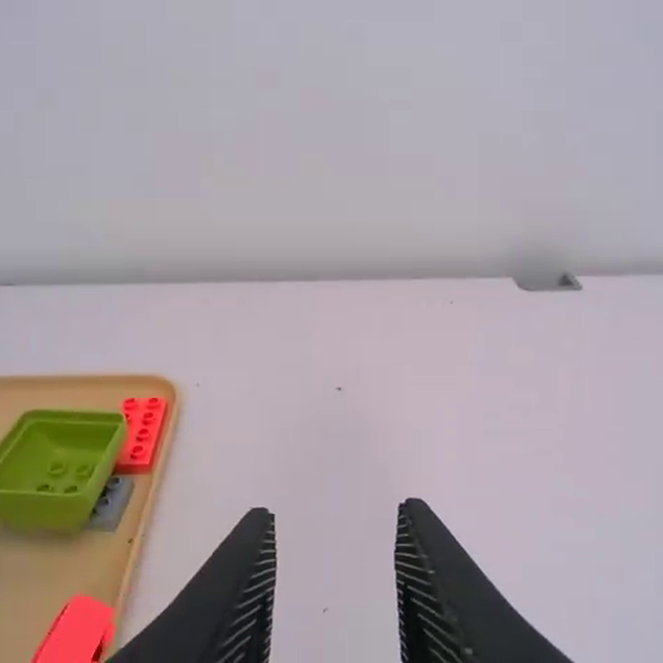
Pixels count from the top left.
Along the approach direction, how far is the green block at x=42, y=479 past the fingertips? Tell me briefly.
=> Around 0.158 metres forward.
The green block at x=42, y=479 — left of the gripper or not?
=> yes
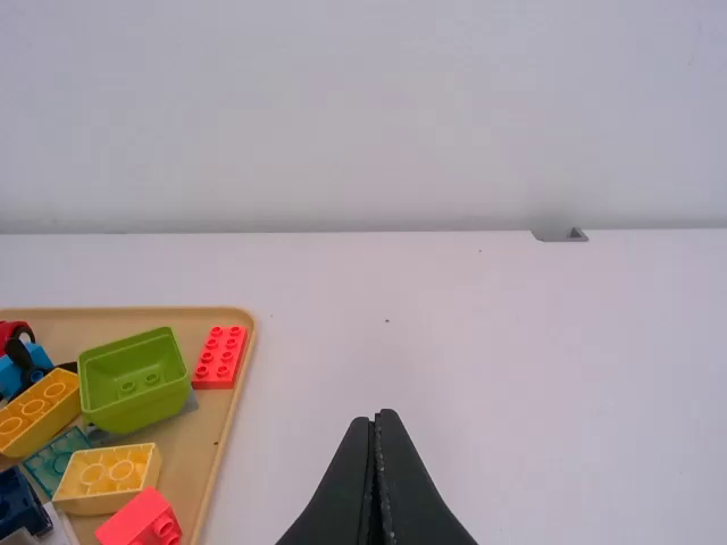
Along the approach direction, how far is the dark blue block at x=21, y=510 past the fingertips? Tell me briefly.
=> Around 0.072 metres forward.
The dark blue block at x=21, y=510 — left of the gripper or not?
=> yes
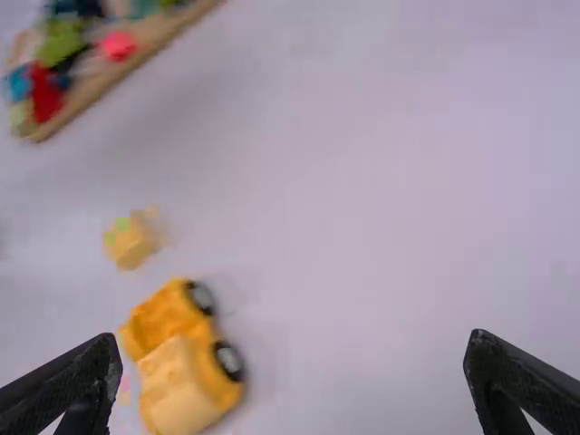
Along the approach direction, how far is the yellow car at x=192, y=376 past the fingertips? Tell me briefly.
=> Around 0.068 metres forward.
The yellow car at x=192, y=376 — left of the gripper or not?
=> yes
